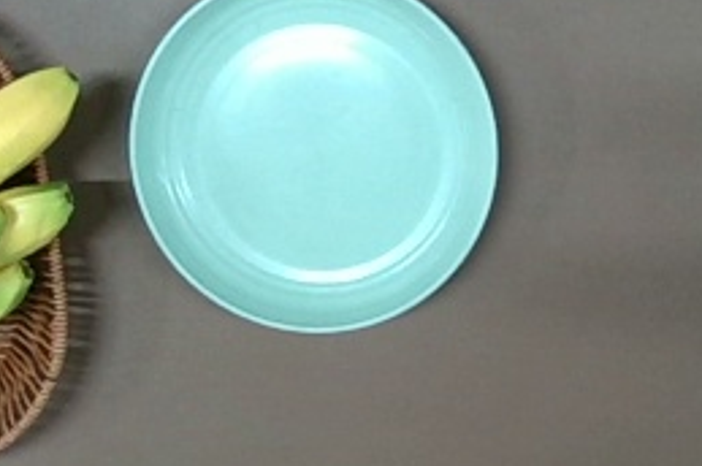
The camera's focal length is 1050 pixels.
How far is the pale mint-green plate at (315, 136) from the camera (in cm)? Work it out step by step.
Actual span: about 19.7 cm
Edge pixels: (131, 150), (497, 150)
Apparent span = 497 - 131 = 366 px
Depth = focal length * actual span / apparent span = 1050 * 19.7 / 366 = 56.5 cm
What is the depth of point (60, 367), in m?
0.584
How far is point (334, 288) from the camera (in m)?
0.589
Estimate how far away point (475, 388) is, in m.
0.606
